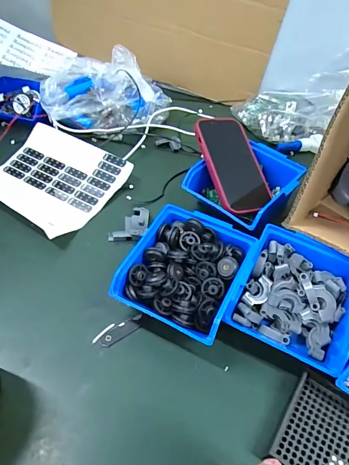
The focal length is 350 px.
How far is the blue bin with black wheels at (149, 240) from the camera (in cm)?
39.3
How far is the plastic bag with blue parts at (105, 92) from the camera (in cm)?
58.0
